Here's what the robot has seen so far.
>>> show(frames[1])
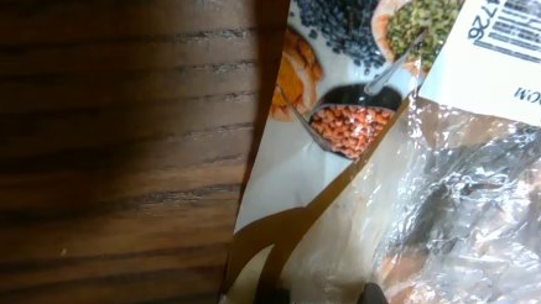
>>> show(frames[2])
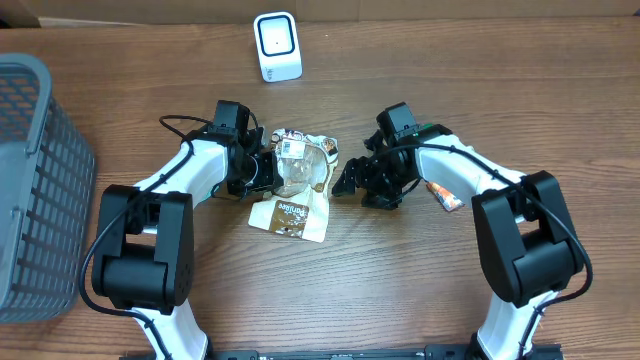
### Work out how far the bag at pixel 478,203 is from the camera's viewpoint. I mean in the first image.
about 9.9 cm

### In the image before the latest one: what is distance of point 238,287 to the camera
about 9.0 cm

